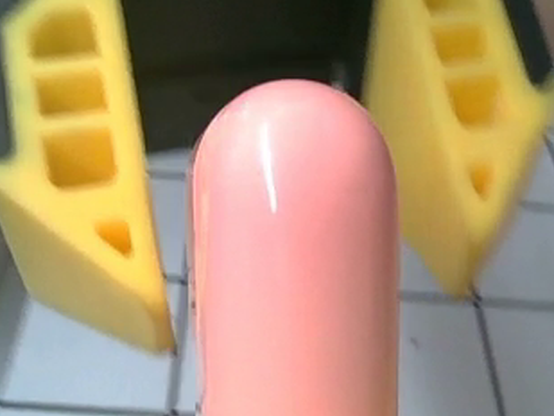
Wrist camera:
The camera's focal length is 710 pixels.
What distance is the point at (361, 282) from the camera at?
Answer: around 2.7 inches
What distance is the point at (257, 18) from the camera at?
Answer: around 6.3 inches
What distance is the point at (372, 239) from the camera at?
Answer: around 2.7 inches
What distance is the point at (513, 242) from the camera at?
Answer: around 20.9 inches
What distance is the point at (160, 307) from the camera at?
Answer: around 4.1 inches
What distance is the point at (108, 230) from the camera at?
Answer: around 4.2 inches
